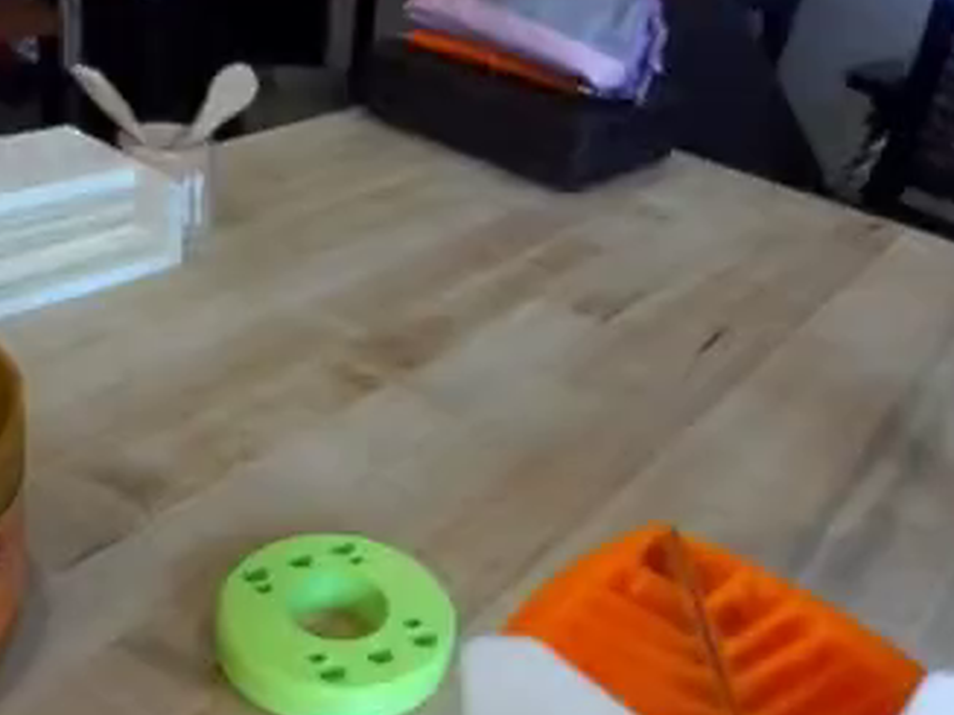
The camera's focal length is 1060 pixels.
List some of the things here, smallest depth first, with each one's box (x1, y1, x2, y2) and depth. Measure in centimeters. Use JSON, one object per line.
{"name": "wooden spoon", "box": [70, 64, 149, 146], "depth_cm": 62.5}
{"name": "wooden spoon", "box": [175, 64, 260, 149], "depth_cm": 64.5}
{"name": "clear cup", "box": [120, 123, 213, 251], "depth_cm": 65.5}

